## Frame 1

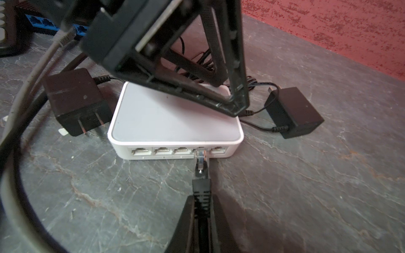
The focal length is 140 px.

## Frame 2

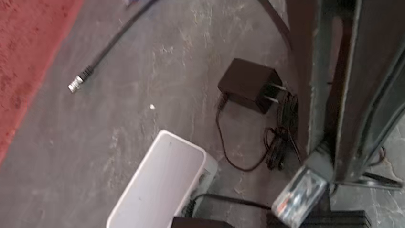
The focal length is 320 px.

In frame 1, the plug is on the left.
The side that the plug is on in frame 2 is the right.
